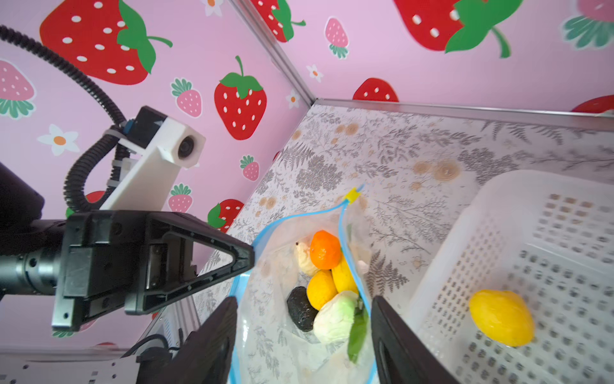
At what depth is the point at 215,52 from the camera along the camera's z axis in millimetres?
605

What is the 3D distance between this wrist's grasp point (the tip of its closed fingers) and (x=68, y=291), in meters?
0.139

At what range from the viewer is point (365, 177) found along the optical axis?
1.591ft

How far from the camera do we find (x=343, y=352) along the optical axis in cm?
32.3

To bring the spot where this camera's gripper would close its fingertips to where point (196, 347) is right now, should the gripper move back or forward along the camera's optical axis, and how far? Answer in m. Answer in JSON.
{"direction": "back", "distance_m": 0.028}

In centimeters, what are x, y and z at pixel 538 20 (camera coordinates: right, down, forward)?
(30.1, -20.0, 27.5)

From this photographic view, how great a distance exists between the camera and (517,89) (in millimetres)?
351

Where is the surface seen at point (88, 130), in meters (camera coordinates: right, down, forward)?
(-0.505, -0.124, 0.502)

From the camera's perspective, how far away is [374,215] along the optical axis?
1.408 feet

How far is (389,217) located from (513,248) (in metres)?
0.173

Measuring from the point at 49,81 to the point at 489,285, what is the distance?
33.64 inches

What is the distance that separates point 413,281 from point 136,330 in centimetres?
86.8

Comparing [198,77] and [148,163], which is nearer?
[148,163]

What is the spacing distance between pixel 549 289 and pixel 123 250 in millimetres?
429

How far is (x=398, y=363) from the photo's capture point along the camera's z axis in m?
0.069

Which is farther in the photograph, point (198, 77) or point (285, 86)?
point (285, 86)

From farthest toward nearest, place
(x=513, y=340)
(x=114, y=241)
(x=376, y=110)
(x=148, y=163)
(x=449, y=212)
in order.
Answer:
(x=376, y=110) > (x=449, y=212) > (x=513, y=340) > (x=148, y=163) > (x=114, y=241)

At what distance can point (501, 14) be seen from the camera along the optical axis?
293mm

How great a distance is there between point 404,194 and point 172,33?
0.654m

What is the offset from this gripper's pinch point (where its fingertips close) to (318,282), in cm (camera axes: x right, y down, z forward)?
(2.5, 10.2, 27.3)

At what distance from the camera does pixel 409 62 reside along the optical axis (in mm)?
442

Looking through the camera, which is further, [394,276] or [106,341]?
[106,341]

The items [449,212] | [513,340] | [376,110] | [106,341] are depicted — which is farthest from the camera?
[106,341]

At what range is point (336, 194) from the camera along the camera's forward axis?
0.512 metres

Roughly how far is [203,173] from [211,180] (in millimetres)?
33

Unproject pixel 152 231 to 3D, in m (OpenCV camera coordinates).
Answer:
(-0.110, 0.030, 0.156)

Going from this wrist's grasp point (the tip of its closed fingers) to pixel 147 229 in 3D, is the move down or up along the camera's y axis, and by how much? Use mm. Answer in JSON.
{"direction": "up", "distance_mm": 21}
